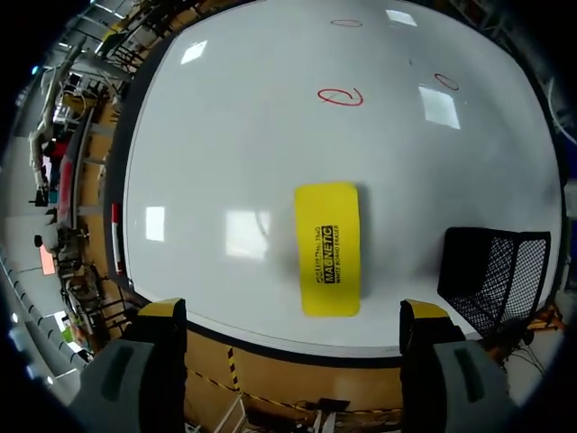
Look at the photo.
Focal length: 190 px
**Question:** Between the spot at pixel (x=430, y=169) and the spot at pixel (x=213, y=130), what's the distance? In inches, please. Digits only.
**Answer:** 9.4

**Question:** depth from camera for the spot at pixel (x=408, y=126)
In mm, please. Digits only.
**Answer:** 146

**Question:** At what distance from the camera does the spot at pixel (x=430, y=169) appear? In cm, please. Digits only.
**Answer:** 14.3

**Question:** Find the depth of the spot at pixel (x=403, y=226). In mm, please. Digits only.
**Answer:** 152

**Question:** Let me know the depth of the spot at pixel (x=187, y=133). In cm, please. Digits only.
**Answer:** 20.0

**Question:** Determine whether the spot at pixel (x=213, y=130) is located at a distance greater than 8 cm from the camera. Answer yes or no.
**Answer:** Yes.

